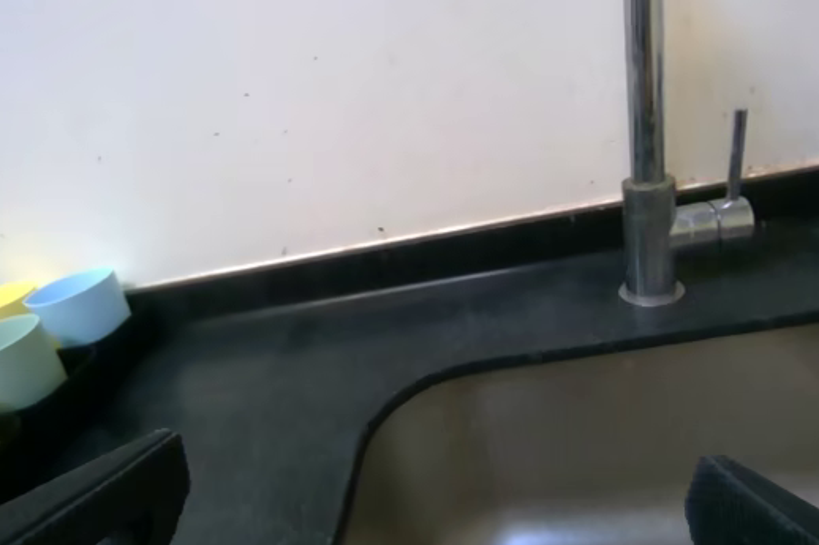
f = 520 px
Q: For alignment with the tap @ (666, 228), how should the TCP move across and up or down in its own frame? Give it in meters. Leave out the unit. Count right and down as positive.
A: (0.167, 0.067)
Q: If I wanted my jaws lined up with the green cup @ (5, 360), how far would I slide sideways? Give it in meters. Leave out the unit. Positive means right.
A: -0.333
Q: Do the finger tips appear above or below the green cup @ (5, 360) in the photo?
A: below
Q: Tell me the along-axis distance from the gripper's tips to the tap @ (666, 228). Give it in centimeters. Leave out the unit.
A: 29.8
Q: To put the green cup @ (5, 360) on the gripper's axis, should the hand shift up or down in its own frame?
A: down
